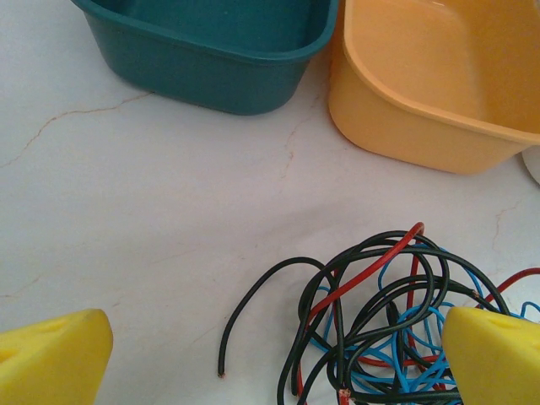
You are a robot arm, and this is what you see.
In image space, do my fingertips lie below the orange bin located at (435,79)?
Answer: Yes.
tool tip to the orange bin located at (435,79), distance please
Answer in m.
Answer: It measures 0.292 metres.
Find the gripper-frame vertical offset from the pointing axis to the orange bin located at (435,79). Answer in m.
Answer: It's 0.043 metres up.
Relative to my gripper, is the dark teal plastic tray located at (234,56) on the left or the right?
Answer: Looks like left.
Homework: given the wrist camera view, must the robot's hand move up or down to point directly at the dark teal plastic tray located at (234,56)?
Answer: That's a move up.
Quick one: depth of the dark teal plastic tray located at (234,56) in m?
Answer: 0.179 metres.
